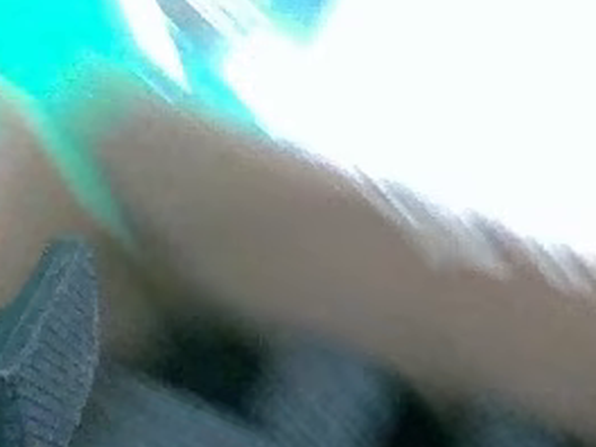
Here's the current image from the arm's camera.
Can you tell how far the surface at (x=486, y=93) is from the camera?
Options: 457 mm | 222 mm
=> 457 mm
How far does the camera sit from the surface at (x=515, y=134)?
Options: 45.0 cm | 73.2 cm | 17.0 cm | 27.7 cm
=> 45.0 cm
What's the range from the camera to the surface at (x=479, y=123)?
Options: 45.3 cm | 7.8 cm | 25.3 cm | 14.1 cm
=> 45.3 cm
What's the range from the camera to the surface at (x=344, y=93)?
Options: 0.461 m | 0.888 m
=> 0.461 m
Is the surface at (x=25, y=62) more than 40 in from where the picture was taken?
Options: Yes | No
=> No
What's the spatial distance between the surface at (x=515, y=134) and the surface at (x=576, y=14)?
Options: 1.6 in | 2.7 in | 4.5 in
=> 2.7 in
